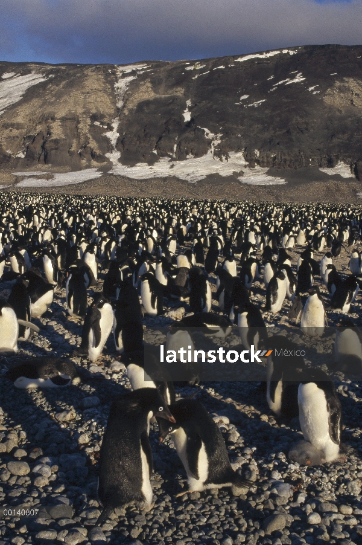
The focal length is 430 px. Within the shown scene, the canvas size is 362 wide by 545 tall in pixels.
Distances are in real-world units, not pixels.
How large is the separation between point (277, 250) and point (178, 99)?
224 ft

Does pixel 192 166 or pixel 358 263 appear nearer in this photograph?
pixel 358 263

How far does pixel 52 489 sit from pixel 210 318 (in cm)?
382

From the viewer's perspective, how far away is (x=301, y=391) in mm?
4148

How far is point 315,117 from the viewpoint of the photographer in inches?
2571

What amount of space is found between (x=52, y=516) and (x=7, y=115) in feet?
272

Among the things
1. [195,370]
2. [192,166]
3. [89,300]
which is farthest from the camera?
[192,166]

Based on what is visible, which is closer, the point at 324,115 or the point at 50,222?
the point at 50,222

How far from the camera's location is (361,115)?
209 ft

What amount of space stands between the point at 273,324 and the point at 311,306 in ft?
3.18

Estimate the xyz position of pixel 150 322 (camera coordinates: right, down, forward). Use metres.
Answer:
(-0.57, 0.94, 8.14)

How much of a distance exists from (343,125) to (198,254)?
58349mm

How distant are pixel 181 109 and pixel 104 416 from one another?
250 ft

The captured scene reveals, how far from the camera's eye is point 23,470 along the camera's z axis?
352 cm

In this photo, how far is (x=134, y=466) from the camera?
124 inches

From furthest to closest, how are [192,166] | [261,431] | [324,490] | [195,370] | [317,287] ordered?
[192,166] > [317,287] > [195,370] > [261,431] > [324,490]

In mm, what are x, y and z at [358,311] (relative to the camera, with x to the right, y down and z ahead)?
(3712, 816, 9062)

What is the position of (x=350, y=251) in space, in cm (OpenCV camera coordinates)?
(709, -87, 1811)

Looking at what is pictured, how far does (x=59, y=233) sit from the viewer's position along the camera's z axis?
17500mm

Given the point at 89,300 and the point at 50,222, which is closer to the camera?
the point at 89,300

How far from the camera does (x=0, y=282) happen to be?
35.2ft

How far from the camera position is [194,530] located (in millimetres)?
3004

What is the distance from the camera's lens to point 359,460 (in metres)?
3.85
